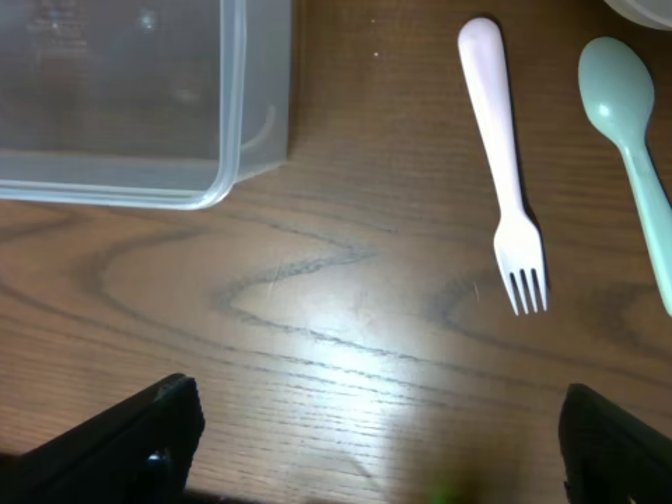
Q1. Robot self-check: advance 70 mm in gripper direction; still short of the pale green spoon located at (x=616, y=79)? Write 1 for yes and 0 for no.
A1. 1

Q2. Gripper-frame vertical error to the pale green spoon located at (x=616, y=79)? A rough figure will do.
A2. The up/down move of the end effector in its own frame that lines it up with the pale green spoon located at (x=616, y=79) is 6 cm up.

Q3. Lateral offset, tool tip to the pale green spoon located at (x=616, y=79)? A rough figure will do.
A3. The horizontal offset in the image from the tool tip to the pale green spoon located at (x=616, y=79) is 12 cm to the right.

